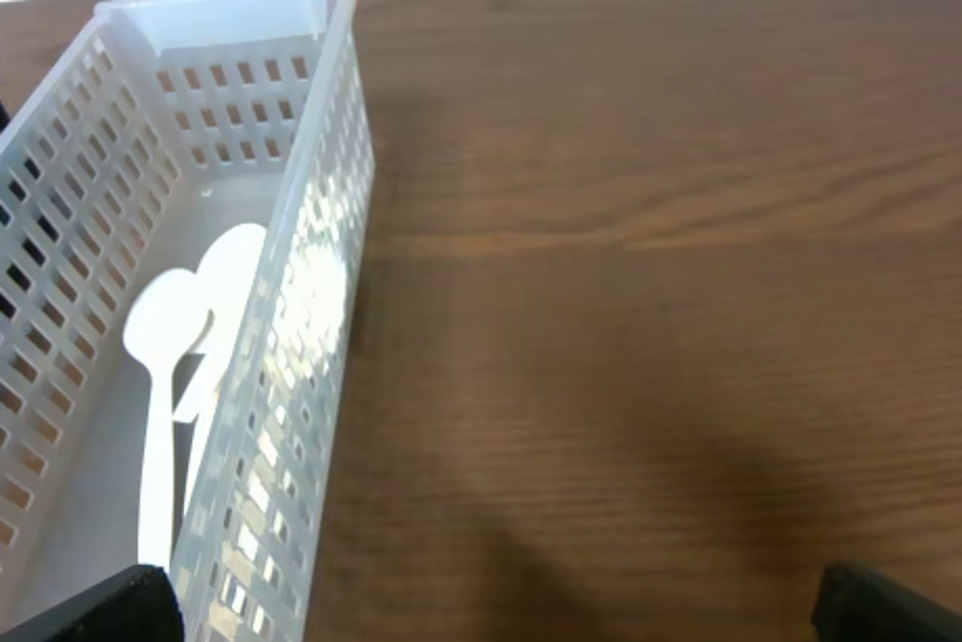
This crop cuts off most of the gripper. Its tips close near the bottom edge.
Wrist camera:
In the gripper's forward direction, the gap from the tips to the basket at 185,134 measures 29.3 cm.
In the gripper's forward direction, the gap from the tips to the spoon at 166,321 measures 20.3 cm.
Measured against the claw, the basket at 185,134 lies left.
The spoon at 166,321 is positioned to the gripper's left.
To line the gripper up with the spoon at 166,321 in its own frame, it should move 13.9 cm to the left and 3.0 cm down.
